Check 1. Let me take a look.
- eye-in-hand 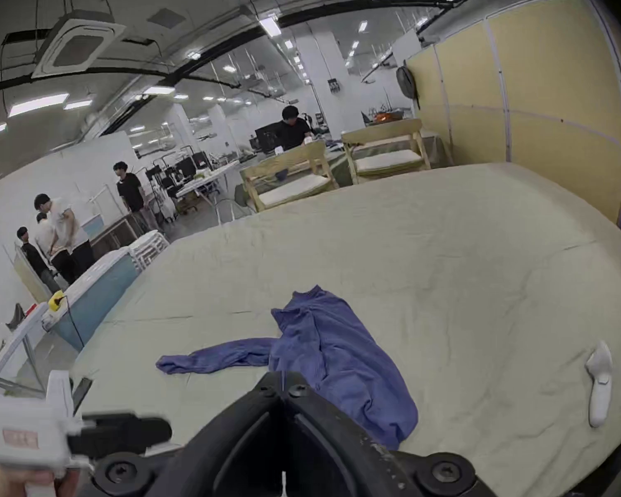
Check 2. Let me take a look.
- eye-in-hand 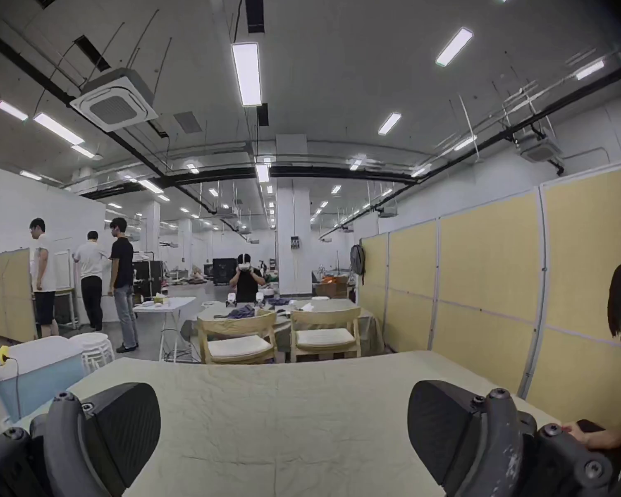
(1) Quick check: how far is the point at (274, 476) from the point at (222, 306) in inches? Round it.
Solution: 111
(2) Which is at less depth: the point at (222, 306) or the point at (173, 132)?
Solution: point at (222, 306)
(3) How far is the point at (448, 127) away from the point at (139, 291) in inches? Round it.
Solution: 418
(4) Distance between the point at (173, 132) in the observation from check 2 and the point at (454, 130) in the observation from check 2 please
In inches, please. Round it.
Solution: 354
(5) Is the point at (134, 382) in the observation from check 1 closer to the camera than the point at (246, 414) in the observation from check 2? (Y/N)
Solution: Y
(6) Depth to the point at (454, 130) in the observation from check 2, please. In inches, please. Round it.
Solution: 248
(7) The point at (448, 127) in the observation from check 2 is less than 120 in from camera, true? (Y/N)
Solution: N
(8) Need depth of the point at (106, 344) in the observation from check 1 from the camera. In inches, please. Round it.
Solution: 22
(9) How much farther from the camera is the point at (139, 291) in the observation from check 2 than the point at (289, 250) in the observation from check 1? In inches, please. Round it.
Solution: 180
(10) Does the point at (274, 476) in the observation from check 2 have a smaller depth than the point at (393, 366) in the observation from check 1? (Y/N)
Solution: N
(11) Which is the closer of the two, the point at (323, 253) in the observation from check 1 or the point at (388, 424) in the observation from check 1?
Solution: point at (388, 424) in the observation from check 1
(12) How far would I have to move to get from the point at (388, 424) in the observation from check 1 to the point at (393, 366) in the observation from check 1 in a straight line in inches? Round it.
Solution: 4
